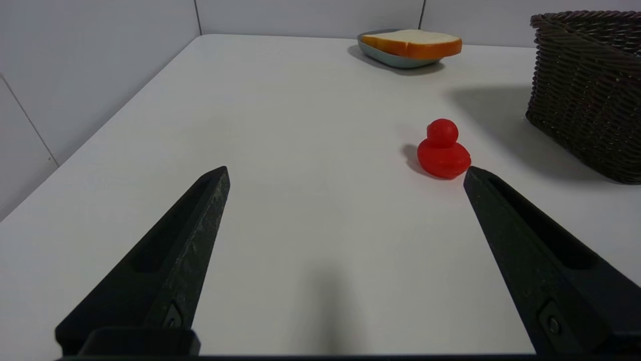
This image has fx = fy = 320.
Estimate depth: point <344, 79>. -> Approx. 454 mm.
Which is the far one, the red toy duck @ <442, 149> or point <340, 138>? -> Point <340, 138>.
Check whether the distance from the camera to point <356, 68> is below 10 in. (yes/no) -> No.
